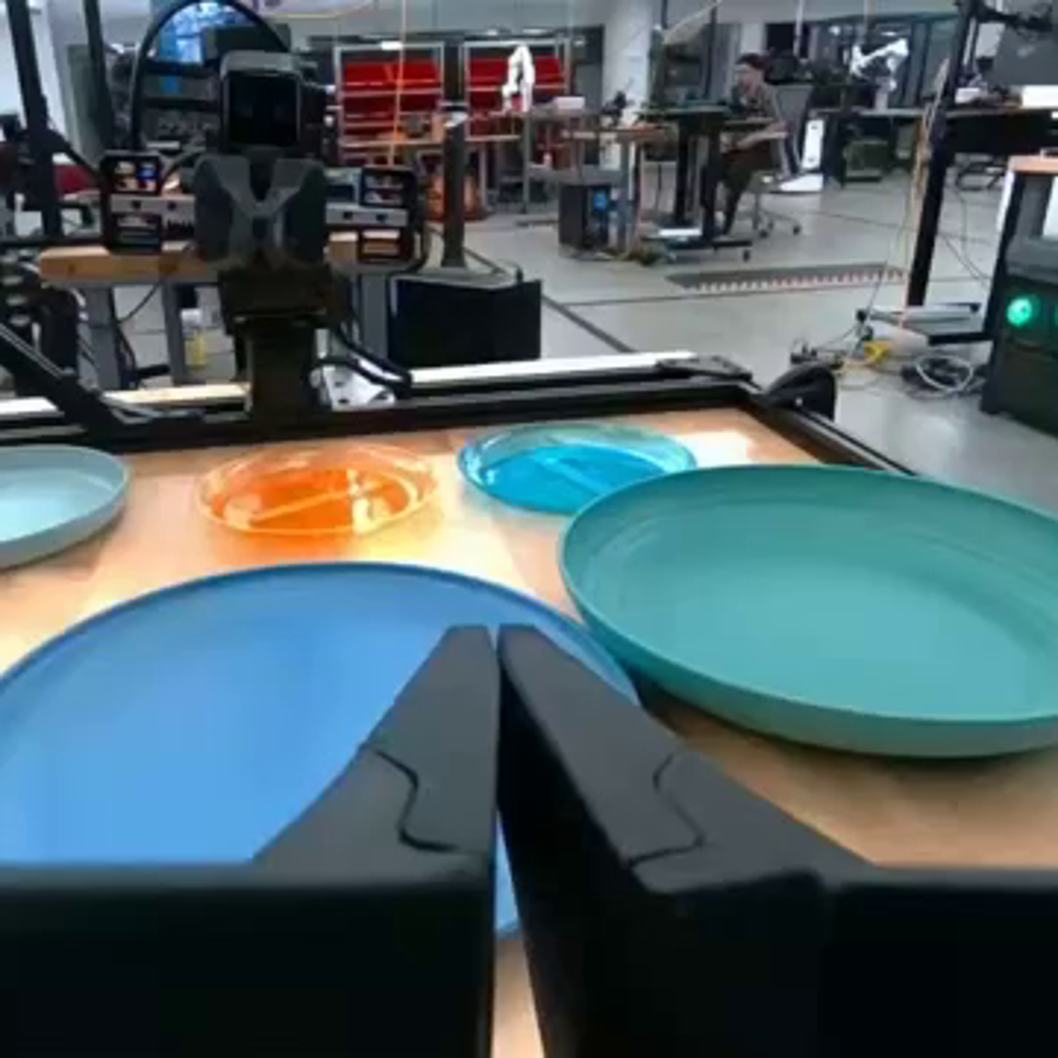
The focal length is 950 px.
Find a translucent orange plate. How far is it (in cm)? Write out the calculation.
Location: (339, 489)
Endpoints: (198, 489), (433, 489)
Apparent size = 433 - 198 = 235 px
Real size: about 15.0 cm
Distance = focal length * real size / apparent size = 950 * 15.0 / 235 = 60.6 cm
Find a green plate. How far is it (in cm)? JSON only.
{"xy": [874, 612], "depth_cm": 43.7}
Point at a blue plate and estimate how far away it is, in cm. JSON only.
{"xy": [163, 736], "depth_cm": 36.8}
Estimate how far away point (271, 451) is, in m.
0.701
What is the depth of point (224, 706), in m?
0.383
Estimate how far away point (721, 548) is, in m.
0.501
